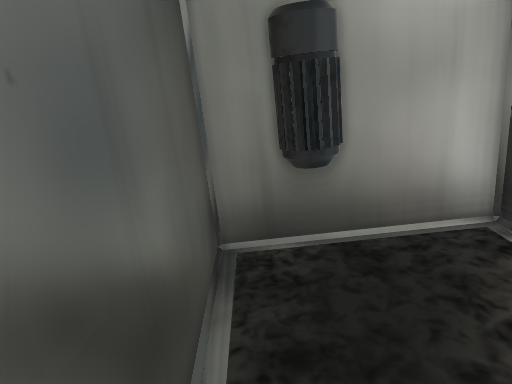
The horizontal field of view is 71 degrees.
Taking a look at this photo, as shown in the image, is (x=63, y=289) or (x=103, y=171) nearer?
(x=63, y=289)

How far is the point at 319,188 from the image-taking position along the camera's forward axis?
0.766 m

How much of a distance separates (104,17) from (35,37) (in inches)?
4.52

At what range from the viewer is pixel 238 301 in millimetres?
604

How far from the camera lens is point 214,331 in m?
0.538

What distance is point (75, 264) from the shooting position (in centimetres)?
20.9

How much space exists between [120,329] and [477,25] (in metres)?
0.779

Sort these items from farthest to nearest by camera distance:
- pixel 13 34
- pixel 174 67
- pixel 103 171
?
1. pixel 174 67
2. pixel 103 171
3. pixel 13 34

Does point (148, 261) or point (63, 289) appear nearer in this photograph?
point (63, 289)

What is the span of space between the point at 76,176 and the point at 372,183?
0.652 metres

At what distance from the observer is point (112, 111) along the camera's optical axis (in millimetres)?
287

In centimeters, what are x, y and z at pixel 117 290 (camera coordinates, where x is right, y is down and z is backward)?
(-10.1, 7.2, -26.1)

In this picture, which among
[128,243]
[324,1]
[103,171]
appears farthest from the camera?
[324,1]

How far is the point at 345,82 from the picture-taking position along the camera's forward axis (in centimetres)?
70.2

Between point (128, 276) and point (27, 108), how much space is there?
0.151 metres

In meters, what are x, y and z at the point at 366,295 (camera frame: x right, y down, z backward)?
(0.179, 0.168, -0.581)

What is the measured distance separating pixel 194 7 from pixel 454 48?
498 mm

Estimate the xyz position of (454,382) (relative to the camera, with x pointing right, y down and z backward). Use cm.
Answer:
(22.6, 21.7, -40.8)

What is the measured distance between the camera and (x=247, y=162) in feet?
2.451

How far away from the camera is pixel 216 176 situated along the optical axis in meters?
0.755

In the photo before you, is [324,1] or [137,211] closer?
[137,211]

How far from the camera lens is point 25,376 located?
0.158m

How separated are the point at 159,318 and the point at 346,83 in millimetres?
558
